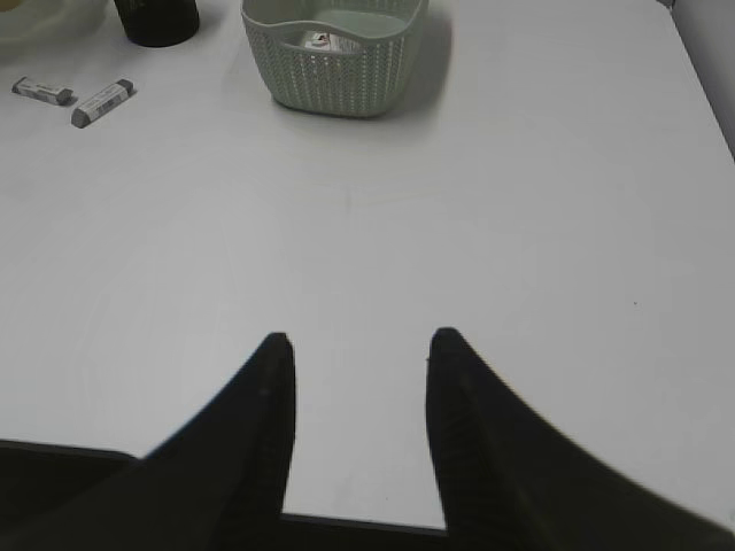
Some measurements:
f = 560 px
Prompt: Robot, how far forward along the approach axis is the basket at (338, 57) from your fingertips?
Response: 0.378 metres

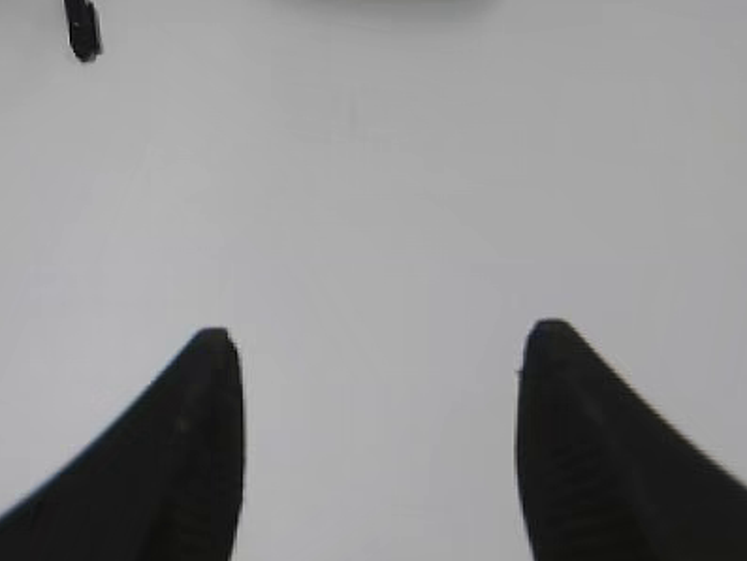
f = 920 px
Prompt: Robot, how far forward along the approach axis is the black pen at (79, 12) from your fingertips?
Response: 0.391 metres

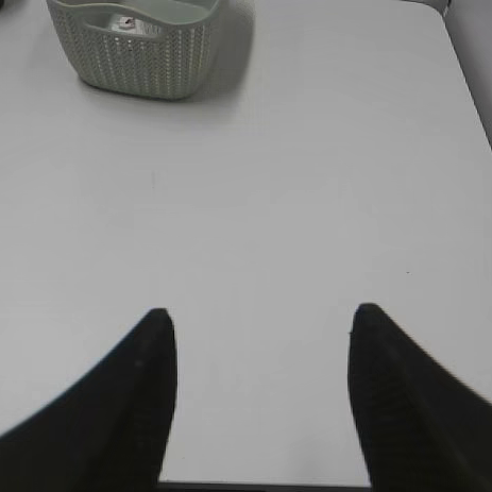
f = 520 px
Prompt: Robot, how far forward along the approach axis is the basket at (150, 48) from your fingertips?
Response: 0.372 metres

